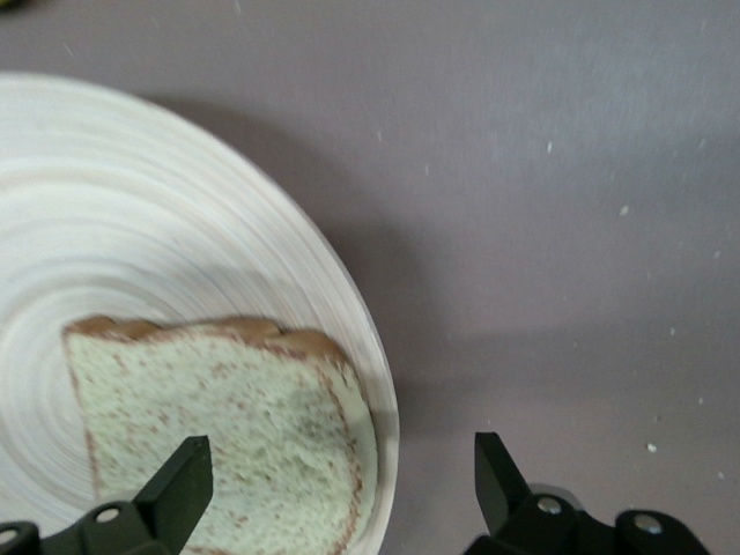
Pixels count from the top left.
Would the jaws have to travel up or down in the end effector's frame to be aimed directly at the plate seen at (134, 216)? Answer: up
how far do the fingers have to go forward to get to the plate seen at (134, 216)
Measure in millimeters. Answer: 43 mm
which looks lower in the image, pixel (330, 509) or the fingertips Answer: pixel (330, 509)
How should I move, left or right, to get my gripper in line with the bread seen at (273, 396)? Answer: left
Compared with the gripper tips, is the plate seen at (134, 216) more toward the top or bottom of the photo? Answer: top
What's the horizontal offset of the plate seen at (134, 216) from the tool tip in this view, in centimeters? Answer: left: 9.4 cm
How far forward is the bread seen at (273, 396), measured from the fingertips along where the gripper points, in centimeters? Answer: 2.3 cm
